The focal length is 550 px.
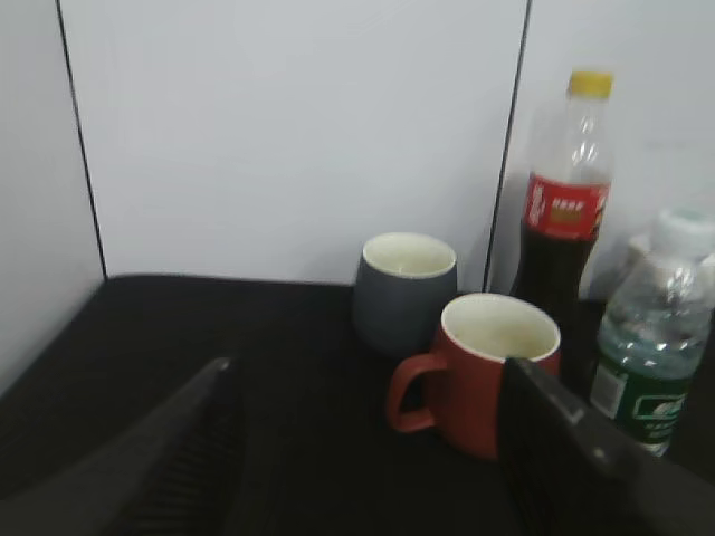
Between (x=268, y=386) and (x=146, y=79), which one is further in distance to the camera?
(x=146, y=79)

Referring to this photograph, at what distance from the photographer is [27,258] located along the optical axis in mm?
454

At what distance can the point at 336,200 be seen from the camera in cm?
53.8

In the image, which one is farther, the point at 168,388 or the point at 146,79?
the point at 146,79

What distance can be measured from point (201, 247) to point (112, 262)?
0.098 metres

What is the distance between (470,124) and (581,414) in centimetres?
44.3

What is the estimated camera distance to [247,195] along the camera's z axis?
21.28 inches

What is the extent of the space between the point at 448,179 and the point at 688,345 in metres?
0.256

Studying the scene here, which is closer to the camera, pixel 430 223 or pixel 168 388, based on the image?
pixel 168 388

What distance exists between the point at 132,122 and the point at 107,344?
0.204 meters

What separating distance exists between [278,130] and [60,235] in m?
0.218

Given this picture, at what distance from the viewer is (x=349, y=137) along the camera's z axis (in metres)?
0.511

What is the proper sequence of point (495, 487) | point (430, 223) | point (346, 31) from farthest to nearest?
point (430, 223) → point (346, 31) → point (495, 487)

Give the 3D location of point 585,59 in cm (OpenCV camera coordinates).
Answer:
(19.5, -16.2, 47.3)

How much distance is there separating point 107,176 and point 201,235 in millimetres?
103

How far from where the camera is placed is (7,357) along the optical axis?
443 mm

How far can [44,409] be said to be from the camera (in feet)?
1.285

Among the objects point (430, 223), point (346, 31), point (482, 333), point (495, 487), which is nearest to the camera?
point (495, 487)

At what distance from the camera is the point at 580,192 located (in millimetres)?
419

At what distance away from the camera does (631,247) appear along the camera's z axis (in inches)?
18.66

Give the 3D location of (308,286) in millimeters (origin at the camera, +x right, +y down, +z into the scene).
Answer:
(-50, 38, 562)

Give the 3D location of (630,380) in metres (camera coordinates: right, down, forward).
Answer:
(0.168, 0.080, 0.341)

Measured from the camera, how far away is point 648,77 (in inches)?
18.82
